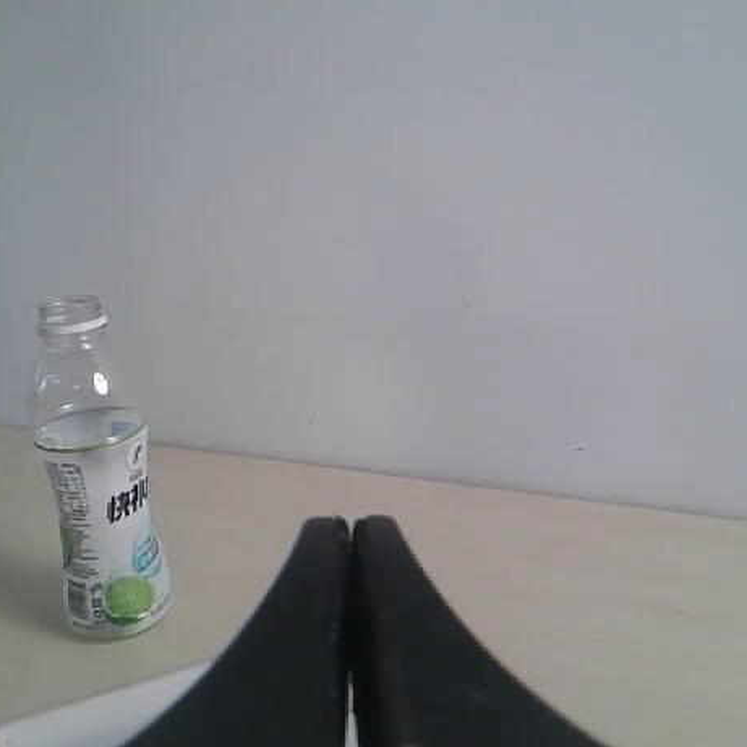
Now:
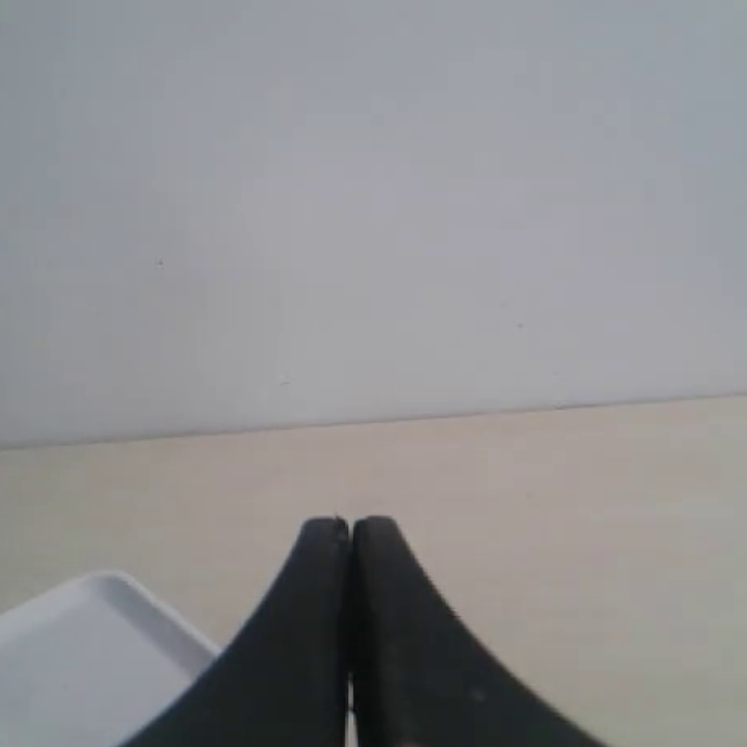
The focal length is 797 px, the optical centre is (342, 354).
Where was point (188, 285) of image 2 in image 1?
[490, 334]
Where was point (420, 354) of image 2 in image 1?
[744, 446]
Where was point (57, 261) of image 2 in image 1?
[366, 293]
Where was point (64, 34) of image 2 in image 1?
[413, 76]
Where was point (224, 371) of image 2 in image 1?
[512, 426]
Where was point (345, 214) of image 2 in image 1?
[681, 280]
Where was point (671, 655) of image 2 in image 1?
out of view
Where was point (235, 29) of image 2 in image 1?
[591, 77]
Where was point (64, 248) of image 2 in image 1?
[375, 282]
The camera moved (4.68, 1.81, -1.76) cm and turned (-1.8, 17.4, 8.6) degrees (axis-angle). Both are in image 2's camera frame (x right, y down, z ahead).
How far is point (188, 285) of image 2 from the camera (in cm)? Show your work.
Same point in image 1: (490, 334)
Lens distortion: small
With the camera's turn undone = (490, 334) rotated by (1.8, -17.4, -8.6) degrees = (240, 306)
Parallax in x = 240 - 188 = 52 px
Pixels from centre = 240 - 342 = -102 px
Depth = (focal length * move right - pixels from centre * move ahead) / parallax = (797 * 4.68 - (-102) * (-1.76)) / 52 = (3729.96 - 179.52) / 52 = 3550.44 / 52 = 68.3 cm
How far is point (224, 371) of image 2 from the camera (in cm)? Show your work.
Same point in image 1: (512, 426)
Lens distortion: small
With the camera's turn undone = (512, 426) rotated by (1.8, -17.4, -8.6) degrees = (275, 392)
Parallax in x = 275 - 224 = 51 px
Pixels from centre = 275 - 342 = -67 px
Depth = (focal length * move right - pixels from centre * move ahead) / parallax = (797 * 4.68 - (-67) * (-1.76)) / 51 = (3729.96 - 117.92) / 51 = 3612.04 / 51 = 70.8 cm
